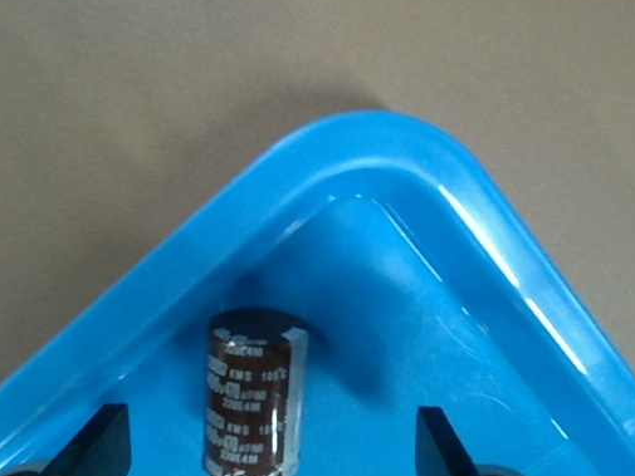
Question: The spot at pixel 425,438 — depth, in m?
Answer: It's 0.137 metres away.

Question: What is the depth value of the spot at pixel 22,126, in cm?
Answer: Looks like 14.0 centimetres.

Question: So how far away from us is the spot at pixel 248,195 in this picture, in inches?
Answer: Maybe 4.6 inches.

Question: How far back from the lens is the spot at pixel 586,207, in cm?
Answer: 15.7 centimetres from the camera.

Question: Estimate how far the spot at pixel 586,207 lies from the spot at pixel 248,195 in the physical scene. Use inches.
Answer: Somewhere around 4.3 inches.

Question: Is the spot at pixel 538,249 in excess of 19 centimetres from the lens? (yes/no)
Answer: no

